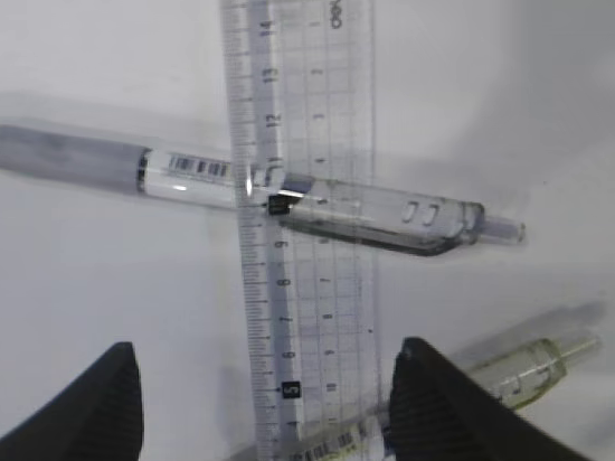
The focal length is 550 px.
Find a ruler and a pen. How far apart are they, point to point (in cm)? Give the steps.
Ruler: at (296, 48), depth ~ 13.4 cm
Pen: at (391, 219), depth ~ 13.5 cm
Gap in the image plane ~ 4.8 cm
Depth gap = 13.5 - 13.4 = 0.1 cm
Straight-line distance = sqrt(gap in the image plane**2 + depth gap**2) = sqrt(4.8**2 + 0.1**2) = 4.8 cm
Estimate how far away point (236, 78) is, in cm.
13.7
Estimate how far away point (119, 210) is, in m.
0.148
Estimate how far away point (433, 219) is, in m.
0.135
